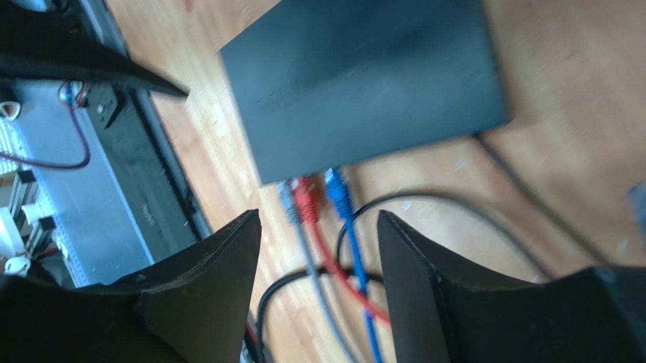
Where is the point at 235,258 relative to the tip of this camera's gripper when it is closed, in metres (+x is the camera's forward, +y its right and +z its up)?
(-0.043, -0.027, -0.009)

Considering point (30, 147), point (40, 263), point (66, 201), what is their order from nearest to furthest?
point (66, 201), point (30, 147), point (40, 263)

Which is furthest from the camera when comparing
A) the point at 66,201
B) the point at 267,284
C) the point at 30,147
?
the point at 30,147

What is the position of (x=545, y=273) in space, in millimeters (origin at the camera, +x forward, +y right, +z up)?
(161, 113, -47)

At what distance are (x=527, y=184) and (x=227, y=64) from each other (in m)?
0.196

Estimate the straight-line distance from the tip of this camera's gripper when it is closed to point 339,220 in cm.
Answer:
8.5

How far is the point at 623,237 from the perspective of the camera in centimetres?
14.0

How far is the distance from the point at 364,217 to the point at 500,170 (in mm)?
88

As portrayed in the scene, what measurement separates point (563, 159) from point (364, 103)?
0.095m

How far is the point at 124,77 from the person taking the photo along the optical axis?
4.91 inches

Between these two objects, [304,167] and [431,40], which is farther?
[304,167]

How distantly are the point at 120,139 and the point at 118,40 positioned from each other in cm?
11.5

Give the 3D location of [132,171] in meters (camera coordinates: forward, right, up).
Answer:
(0.402, -0.231, 0.012)

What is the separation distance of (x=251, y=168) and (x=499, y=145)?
18.7 centimetres

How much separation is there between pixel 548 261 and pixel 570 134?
63mm

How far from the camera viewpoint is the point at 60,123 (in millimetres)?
525

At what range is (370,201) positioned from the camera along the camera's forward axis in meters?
0.213

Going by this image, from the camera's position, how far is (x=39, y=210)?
712 millimetres

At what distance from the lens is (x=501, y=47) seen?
0.149m

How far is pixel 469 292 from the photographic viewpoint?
5.6 cm

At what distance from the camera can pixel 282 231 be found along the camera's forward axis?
27.1cm

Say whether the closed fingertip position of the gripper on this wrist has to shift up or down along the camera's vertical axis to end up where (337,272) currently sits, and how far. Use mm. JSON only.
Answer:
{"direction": "down", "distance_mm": 47}

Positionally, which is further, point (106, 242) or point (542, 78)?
point (106, 242)

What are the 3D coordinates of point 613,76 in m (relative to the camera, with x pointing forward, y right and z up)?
(0.129, 0.118, 0.042)

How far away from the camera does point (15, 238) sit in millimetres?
825

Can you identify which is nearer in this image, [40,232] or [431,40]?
[431,40]

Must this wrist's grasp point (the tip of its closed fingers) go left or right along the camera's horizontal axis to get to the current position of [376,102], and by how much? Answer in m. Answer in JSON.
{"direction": "right", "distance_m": 0.030}
